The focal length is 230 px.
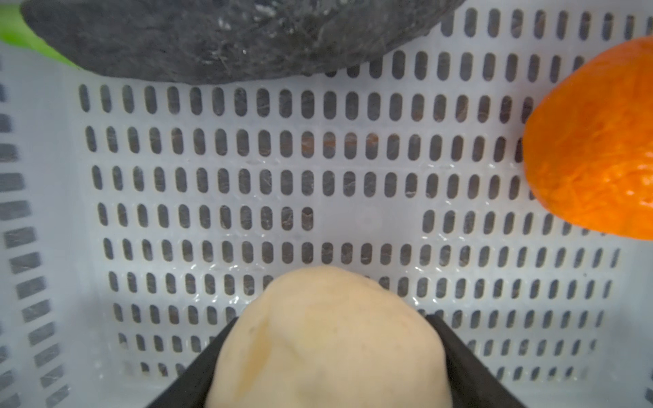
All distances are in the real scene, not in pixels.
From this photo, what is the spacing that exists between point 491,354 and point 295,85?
0.509 ft

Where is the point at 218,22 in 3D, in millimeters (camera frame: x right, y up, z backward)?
(-31, 47, -64)

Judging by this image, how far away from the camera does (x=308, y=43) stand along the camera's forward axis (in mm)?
69

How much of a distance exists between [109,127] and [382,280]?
135mm

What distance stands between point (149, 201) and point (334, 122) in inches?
3.49

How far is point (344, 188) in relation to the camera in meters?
0.101

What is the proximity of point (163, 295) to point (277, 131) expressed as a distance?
93 mm

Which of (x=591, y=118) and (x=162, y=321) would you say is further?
(x=162, y=321)

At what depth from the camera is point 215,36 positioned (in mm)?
67

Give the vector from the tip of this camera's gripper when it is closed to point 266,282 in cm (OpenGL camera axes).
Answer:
(-3.0, 1.4, -1.6)

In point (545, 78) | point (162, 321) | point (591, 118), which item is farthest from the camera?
point (162, 321)

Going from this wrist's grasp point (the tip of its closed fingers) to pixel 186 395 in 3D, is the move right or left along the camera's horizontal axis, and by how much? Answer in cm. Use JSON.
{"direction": "left", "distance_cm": 3.6}

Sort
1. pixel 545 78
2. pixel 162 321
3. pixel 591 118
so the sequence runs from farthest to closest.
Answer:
1. pixel 162 321
2. pixel 545 78
3. pixel 591 118

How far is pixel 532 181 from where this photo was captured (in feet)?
0.294

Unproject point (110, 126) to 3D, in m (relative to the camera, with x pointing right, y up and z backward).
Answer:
(-0.092, 0.029, -0.096)

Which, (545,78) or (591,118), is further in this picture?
(545,78)

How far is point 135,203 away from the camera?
0.103 meters

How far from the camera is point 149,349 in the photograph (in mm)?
119

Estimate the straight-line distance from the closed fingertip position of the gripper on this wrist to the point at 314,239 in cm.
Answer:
3.7

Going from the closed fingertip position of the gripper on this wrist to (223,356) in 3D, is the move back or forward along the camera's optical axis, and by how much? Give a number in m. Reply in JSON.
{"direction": "back", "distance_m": 0.026}

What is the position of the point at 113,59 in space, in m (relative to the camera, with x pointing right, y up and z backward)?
(-0.073, 0.044, -0.077)

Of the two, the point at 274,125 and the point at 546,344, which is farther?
the point at 546,344

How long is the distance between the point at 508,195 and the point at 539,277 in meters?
0.043

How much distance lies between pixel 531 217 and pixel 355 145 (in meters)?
0.086

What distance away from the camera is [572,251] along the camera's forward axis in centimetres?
10.8

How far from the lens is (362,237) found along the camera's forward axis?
0.346 feet

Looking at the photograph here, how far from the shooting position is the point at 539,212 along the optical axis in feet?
0.342
